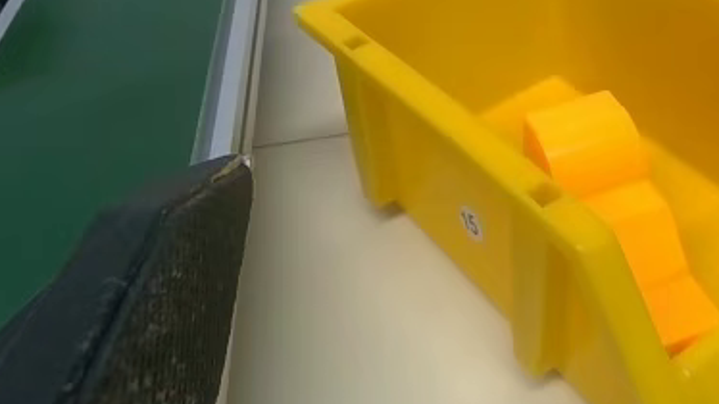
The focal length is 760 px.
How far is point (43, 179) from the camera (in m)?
0.213
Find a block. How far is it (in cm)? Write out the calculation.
Location: (587, 143)
Endpoints: (569, 103), (597, 191)
Apparent size = √((597 - 569)² + (191 - 103)²) = 92 px
Physical size ≈ 3.0 cm
Depth = focal length · physical size / apparent size = 760 · 3.0 / 92 = 24.8 cm
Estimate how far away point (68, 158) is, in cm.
22.0
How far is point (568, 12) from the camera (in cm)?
31.4
